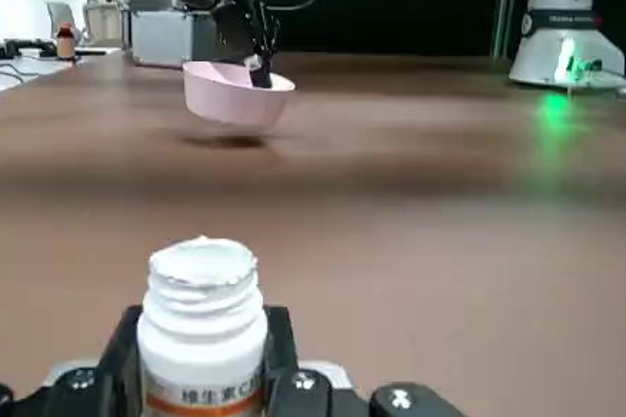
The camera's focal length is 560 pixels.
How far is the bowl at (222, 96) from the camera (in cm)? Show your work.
Physical size ≈ 10.2 cm
Opposite edges: (185, 85), (284, 105)
Apparent size = √((284 - 185)² + (105 - 85)²) = 101 px
Depth = focal length · physical size / apparent size = 560 · 10.2 / 101 = 56.6 cm
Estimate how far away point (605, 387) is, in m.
0.221
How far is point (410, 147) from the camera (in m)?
0.592
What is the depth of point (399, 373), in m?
0.229
